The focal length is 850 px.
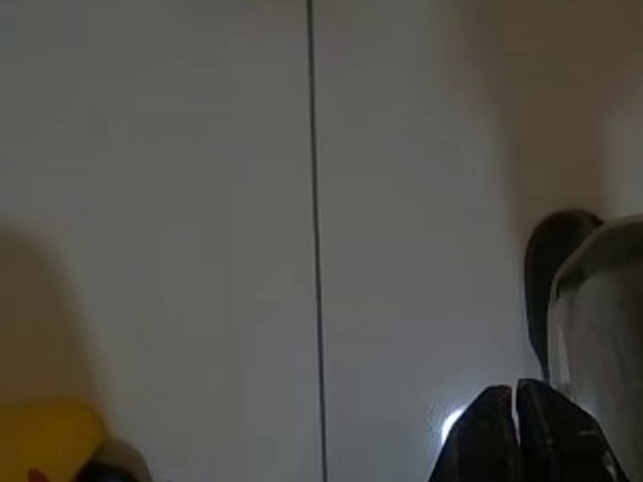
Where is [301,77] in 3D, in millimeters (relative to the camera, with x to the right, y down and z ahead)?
(-12, -114, 626)

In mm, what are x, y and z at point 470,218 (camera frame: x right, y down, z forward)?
(110, -16, 622)

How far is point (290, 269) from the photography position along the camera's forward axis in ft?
2.113

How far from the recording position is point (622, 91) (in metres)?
0.593

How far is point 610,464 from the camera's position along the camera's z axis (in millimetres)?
80

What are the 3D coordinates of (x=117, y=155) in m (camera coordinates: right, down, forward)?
(-0.143, -0.059, 0.649)

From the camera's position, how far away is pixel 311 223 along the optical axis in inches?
25.09

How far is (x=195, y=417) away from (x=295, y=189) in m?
0.192

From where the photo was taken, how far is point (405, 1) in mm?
611

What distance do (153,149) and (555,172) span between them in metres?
0.289

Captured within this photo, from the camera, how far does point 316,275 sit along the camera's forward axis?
0.642 metres

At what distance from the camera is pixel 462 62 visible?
0.609 metres

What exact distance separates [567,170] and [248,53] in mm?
240

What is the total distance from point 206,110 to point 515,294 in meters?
0.259

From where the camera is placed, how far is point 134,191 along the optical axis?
0.651 meters

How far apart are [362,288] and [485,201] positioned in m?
0.111

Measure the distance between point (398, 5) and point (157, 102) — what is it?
0.183 meters

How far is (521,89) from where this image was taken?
60.4 cm
